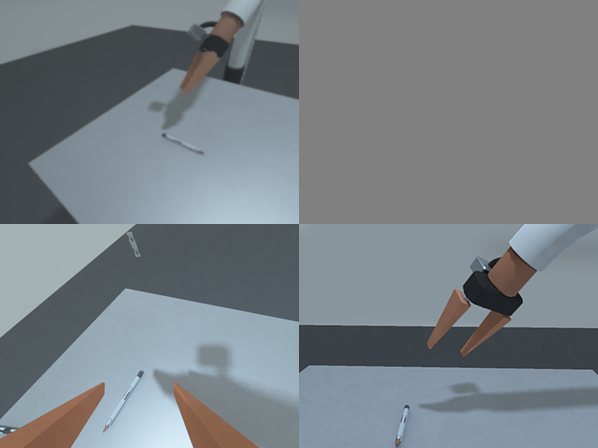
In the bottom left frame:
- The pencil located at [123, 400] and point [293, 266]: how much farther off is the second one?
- approximately 103.1 centimetres
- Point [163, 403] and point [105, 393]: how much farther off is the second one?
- approximately 5.2 centimetres
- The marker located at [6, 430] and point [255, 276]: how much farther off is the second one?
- approximately 107.4 centimetres
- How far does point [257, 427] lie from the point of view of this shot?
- approximately 17.2 centimetres
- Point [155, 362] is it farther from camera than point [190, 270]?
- nope
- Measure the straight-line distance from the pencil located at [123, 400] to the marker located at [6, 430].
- approximately 33.8 centimetres
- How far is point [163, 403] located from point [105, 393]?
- approximately 14.3 centimetres
